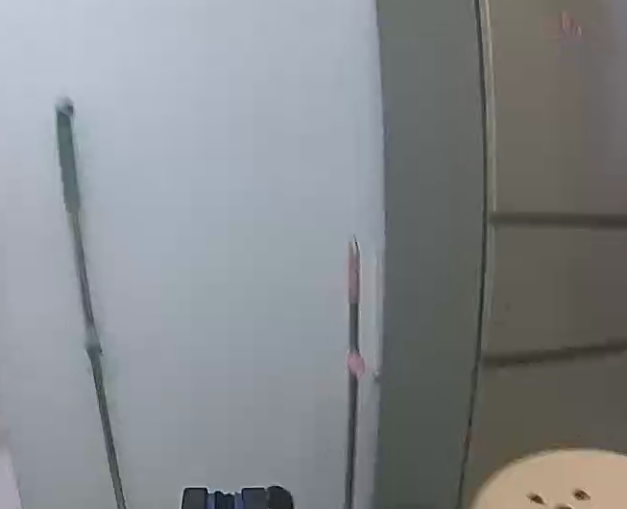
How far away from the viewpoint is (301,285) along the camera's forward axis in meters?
1.425

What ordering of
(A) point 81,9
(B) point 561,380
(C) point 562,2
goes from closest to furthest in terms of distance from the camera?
(C) point 562,2 → (B) point 561,380 → (A) point 81,9

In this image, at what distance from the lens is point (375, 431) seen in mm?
1554

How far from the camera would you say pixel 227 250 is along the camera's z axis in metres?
1.359

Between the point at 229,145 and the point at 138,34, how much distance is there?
13.10 inches

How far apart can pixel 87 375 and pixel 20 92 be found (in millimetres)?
681

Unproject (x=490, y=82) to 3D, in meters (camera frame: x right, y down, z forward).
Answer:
(0.302, -0.296, 0.941)

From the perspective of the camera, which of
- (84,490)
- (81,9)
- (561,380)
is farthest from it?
(84,490)

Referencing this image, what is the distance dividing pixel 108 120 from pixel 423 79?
0.681 meters

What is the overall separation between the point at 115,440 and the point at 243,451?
1.079 feet

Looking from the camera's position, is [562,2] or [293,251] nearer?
[562,2]

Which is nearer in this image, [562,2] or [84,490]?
[562,2]

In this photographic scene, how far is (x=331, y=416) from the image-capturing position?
150.2 cm

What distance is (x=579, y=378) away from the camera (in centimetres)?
108.4

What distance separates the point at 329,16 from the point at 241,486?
47.53 inches

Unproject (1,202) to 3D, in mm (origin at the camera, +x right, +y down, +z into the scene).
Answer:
(-686, -138, 1186)

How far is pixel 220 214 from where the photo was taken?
4.410 feet

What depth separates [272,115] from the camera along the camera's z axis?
53.00 inches

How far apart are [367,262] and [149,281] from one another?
532mm

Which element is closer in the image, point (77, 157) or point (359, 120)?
point (77, 157)

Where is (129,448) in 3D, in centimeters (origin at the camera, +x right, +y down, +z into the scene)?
(-45.1, 47.4, 134.9)

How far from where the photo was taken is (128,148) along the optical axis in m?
1.262

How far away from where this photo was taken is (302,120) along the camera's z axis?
136.9 cm
